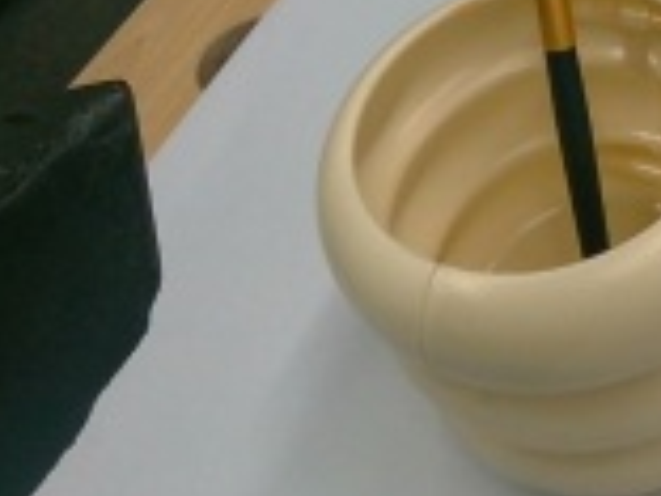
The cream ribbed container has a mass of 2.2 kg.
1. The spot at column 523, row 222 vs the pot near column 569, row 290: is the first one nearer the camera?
no
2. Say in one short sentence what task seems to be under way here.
The robot seems to be putting a thin stick-like item into a round container or taking it out.
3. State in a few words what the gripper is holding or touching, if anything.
Nothing that can be clearly seen
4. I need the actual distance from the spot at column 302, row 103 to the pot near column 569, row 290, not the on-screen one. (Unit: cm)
Straight line: 21.6 cm.
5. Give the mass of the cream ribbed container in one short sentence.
The cream ribbed container has a mass of 2.2 kg.
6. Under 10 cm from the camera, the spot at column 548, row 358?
no
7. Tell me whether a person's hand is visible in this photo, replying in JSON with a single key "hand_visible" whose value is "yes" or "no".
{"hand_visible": "no"}
